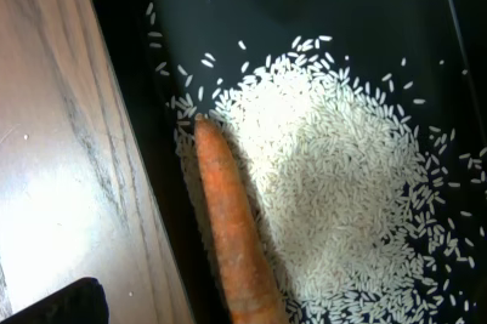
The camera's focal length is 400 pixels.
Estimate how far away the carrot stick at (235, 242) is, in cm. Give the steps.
Actual size ≈ 2.0 cm
Opposite edges: (215, 249), (256, 236)
Size in pixels = sqrt((256 - 215)^2 + (249 - 236)^2) = 43 px
Depth = focal length * actual size / size in pixels = 400 * 2.0 / 43 = 18.6 cm
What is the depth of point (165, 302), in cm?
20.8
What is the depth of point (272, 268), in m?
0.212
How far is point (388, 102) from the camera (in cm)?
21.5
